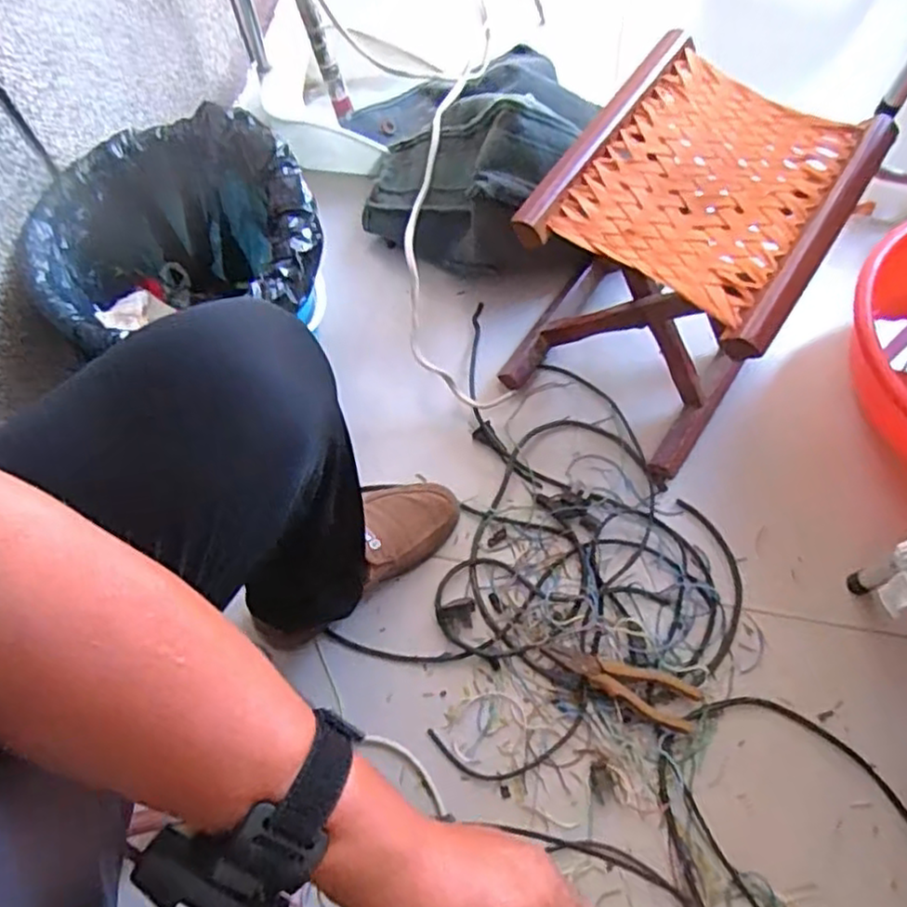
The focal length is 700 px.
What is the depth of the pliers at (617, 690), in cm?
72.0
